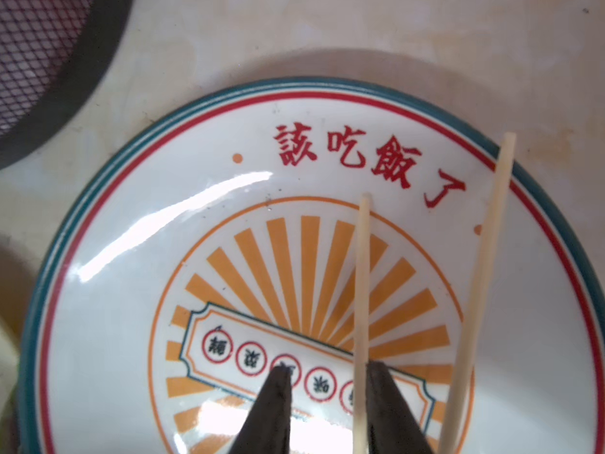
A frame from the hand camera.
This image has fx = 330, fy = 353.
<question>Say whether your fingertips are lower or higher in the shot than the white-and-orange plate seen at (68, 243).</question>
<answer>lower</answer>
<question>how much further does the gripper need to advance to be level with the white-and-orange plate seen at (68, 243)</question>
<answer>~3.5 centimeters</answer>
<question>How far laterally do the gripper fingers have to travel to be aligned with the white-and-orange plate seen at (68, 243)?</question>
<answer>left 9.3 centimeters</answer>
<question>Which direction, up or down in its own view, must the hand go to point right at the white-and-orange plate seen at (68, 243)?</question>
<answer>up</answer>
